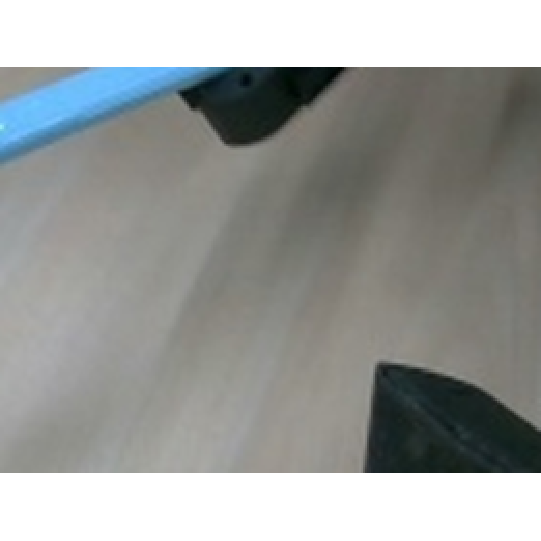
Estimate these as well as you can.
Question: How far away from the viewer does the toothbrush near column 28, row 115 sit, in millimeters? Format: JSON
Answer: {"result_mm": 168}

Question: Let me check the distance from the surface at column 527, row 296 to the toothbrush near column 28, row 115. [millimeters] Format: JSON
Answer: {"result_mm": 160}

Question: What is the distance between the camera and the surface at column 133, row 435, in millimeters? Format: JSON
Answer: {"result_mm": 216}

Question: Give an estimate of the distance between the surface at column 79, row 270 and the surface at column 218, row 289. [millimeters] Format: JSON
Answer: {"result_mm": 41}

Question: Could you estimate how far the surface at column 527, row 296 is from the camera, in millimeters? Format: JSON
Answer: {"result_mm": 265}

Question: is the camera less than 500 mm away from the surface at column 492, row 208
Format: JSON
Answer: {"result": true}

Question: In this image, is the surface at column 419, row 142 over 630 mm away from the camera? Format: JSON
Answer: {"result": false}

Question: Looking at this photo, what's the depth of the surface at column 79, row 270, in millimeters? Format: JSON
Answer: {"result_mm": 243}

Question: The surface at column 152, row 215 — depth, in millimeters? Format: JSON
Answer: {"result_mm": 259}

